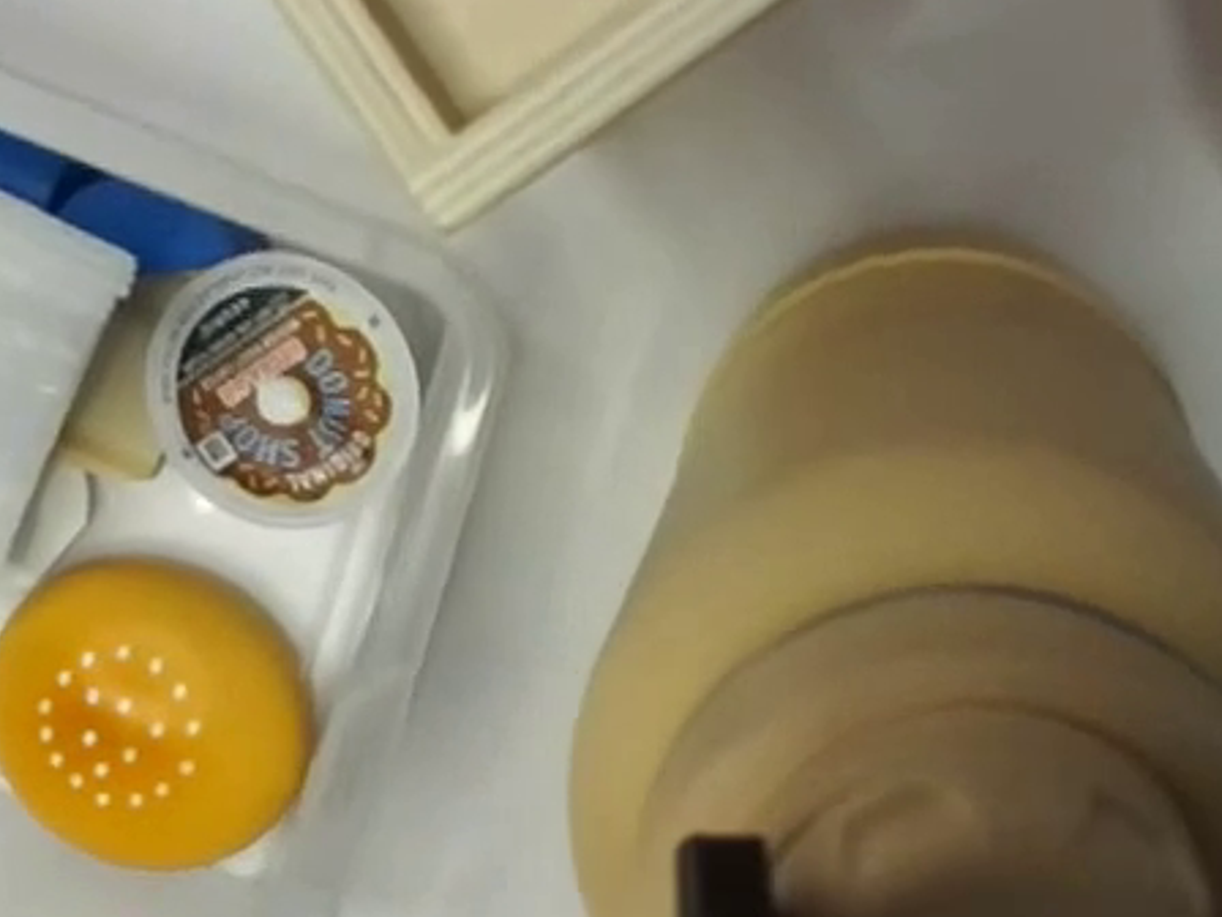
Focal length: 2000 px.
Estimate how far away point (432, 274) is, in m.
0.301
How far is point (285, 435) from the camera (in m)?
0.376
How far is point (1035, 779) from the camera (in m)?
0.168
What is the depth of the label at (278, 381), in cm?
36.7
